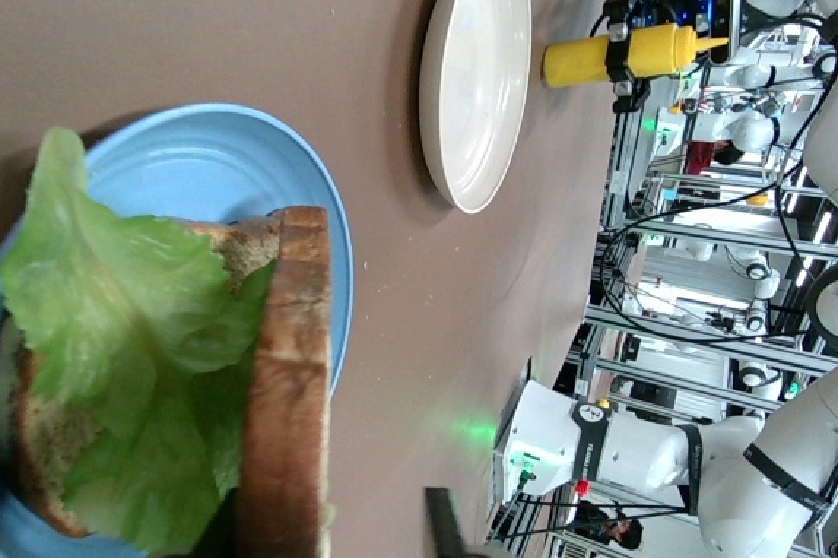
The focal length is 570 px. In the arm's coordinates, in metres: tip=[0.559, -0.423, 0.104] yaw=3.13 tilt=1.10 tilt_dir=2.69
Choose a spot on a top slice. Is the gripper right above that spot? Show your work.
Top slice: pixel (285, 428)
Where the gripper would land: (218, 462)
Gap right in the picture ≈ -0.019 m (measured in the arm's xy plane; from this camera angle, the point appears right of the landing spot)
Gap up in the picture ≈ 0.048 m
Picture right, in the arm's axes = (cos(yaw), sin(yaw)) = (cos(3.13), sin(3.13)) = (-1.000, 0.012)
Picture up, in the arm's axes = (-sin(yaw), cos(yaw)) = (-0.012, -1.000)
Move = gap right × picture right + gap up × picture up = -0.019 × (-1.000, 0.012) + 0.048 × (-0.012, -1.000) = (0.018, -0.048) m
Goal = tip + move = (0.559, -0.423) + (0.018, -0.048) = (0.577, -0.471) m
Distance to move = √(0.018² + (-0.048)²) = 0.051 m
Lined up (within 0.02 m)? 0.051 ≥ 0.02, so no
